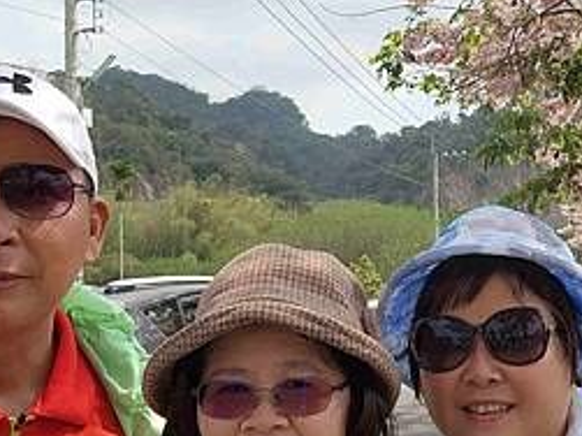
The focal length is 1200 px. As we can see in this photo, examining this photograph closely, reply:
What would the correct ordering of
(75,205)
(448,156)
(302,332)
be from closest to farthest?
1. (302,332)
2. (75,205)
3. (448,156)

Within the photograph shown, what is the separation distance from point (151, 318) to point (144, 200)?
62.9 m

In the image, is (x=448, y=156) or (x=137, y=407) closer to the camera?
(x=137, y=407)

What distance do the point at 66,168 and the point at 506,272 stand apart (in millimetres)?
721

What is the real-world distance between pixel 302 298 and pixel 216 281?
0.15 metres

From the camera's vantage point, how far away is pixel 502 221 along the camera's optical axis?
1.88 meters

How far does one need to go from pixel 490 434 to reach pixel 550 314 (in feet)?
0.69

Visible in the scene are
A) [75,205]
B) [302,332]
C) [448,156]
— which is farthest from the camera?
[448,156]

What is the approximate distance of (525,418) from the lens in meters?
1.80

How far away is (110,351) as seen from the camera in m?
2.13

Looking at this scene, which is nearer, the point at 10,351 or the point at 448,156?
the point at 10,351

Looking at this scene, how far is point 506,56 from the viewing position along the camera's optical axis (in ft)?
25.2

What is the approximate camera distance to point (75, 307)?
218 centimetres

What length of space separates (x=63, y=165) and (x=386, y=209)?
6162 centimetres

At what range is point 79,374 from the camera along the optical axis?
81.0 inches

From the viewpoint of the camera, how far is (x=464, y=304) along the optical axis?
1849mm

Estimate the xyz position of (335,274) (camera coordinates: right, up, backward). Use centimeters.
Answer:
(7, -8, -179)

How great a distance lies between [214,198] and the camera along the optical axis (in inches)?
2581

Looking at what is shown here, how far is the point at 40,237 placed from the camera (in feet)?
6.34

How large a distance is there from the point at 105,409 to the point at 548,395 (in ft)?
2.48

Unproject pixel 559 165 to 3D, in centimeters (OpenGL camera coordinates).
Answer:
(273, 53, -1199)

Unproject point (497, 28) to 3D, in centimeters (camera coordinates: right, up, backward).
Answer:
(141, 129, -809)
